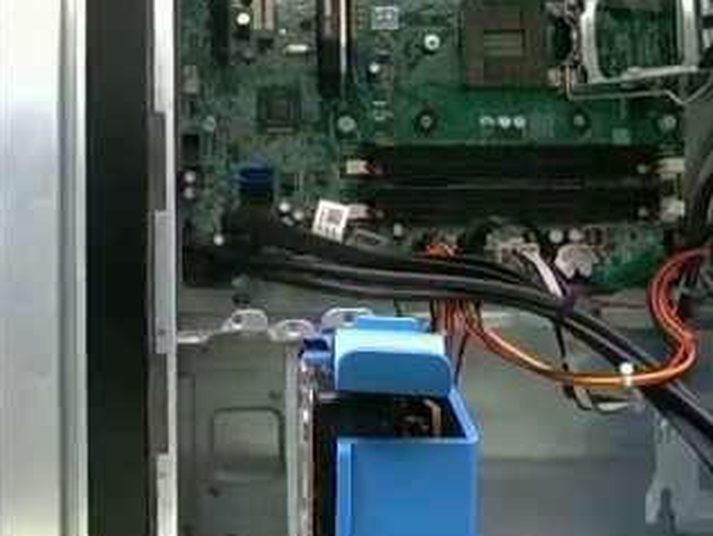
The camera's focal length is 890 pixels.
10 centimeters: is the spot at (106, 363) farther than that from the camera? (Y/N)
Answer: Y
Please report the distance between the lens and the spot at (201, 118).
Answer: 43.0 centimeters
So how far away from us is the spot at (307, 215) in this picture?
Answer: 42.8 centimeters
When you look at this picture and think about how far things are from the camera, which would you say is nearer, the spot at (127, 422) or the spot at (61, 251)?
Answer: the spot at (127, 422)
